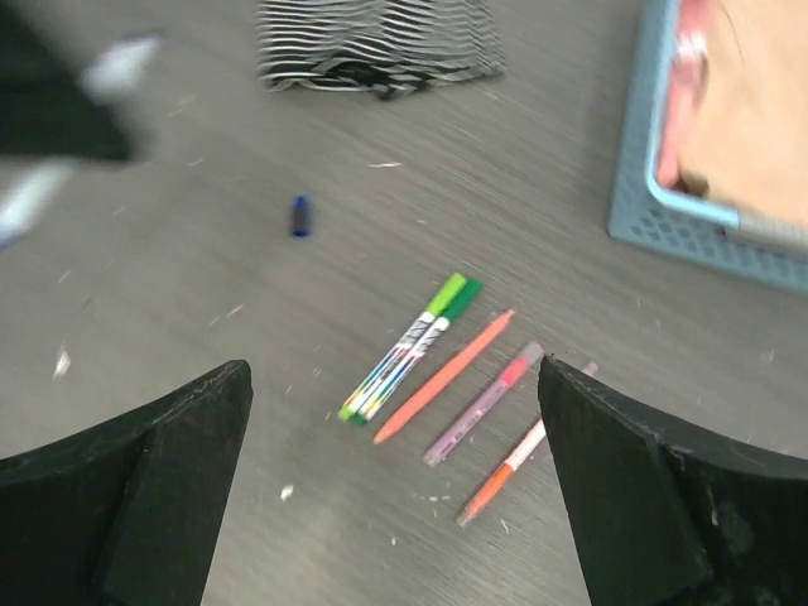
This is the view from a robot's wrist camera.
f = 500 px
Query: From the camera's view, compared with the dark blue pen cap at <301, 207>, is the orange pen at <427, 392> right or left?
[a] left
[b] right
Result: b
Query: In the displayed image, does the orange pen at <427, 392> lie down or up relative to the dark blue pen cap at <301, 207>?
[a] down
[b] up
Result: a
